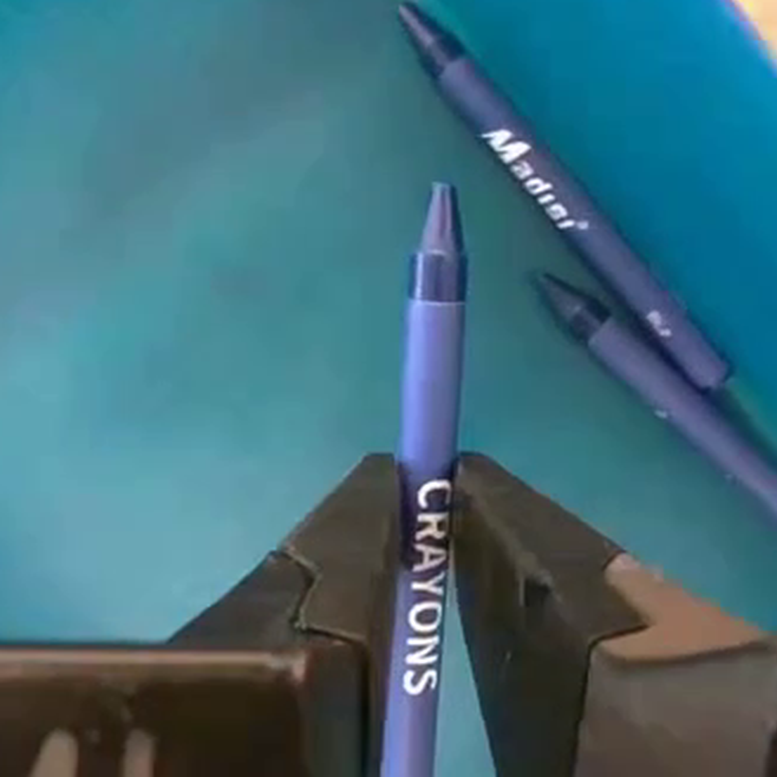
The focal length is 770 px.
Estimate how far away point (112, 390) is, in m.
0.15
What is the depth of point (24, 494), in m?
0.15
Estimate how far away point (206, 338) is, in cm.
14.8
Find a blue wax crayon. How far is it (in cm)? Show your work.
Location: (480, 102)
Edges: (400, 10), (720, 383)
Size in the image = √((720 − 400)² + (383 − 10)²) = 491 px
True size ≈ 8.8 cm
Depth = focal length × true size ÷ size in the image = 770 × 8.8 ÷ 491 = 13.8 cm
